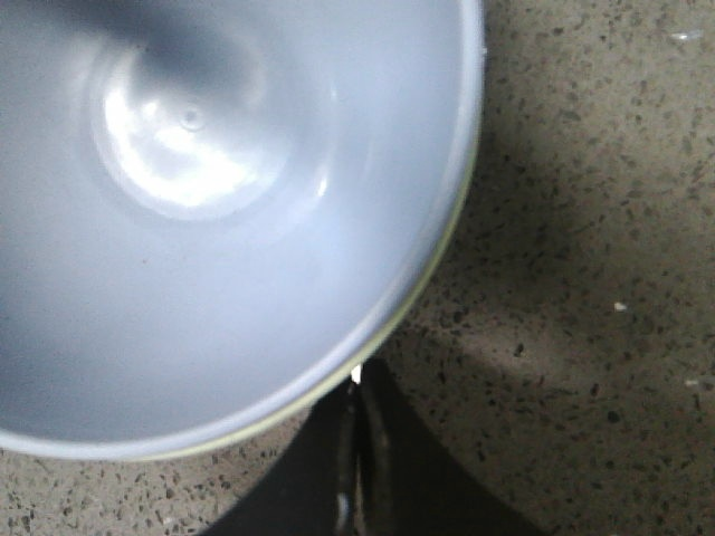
Which of these two is further from the camera: pixel (575,122), pixel (225,341)? Answer in a sentence.
Pixel (575,122) is deeper.
need distance pixel (180,439) to pixel (225,341)
Tell me briefly.
Around 3.1 centimetres, point to point.
Depth reading at pixel (411,394)? Tell me briefly.
Roughly 14.6 centimetres.
Camera-to-pixel (180,439) range? Answer in a sentence.
The camera is 9.6 centimetres from pixel (180,439).
What depth would a depth sensor at the camera report for pixel (238,490)? Answer in a sentence.
It's about 15.1 centimetres away.
